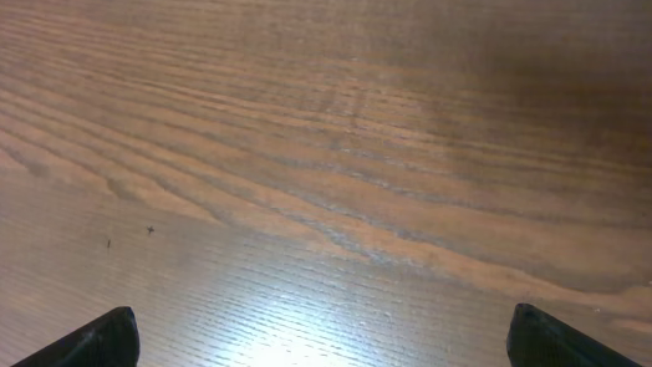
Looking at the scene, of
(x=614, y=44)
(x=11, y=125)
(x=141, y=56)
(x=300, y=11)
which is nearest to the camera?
(x=614, y=44)

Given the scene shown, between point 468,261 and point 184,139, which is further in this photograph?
point 184,139

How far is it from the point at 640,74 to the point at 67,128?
1.316ft

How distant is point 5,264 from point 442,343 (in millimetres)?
347

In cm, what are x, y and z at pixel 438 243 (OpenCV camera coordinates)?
(6.9, 3.7, 24.9)

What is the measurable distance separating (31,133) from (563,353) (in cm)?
39.5

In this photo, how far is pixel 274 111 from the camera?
0.283 meters

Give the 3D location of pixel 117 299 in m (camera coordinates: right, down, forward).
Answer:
(-0.156, 0.087, 0.298)

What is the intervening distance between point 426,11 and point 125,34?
23.2cm

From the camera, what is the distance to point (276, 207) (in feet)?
0.905

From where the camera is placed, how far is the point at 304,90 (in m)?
0.280

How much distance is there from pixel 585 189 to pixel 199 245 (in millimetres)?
249

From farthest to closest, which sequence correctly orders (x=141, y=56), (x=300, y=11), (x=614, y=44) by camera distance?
(x=141, y=56), (x=300, y=11), (x=614, y=44)

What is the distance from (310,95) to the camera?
27.9 centimetres

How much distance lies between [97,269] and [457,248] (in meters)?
0.263

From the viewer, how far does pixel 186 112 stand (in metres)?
0.300

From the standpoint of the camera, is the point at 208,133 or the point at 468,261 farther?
the point at 208,133

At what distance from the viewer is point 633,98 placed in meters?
0.233

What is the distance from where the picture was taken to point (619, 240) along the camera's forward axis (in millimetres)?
227

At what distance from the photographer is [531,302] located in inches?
9.21

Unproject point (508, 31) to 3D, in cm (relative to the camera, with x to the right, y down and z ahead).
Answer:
(11.3, -9.4, 25.3)

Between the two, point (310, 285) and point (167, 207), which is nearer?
point (310, 285)

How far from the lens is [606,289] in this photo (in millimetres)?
226
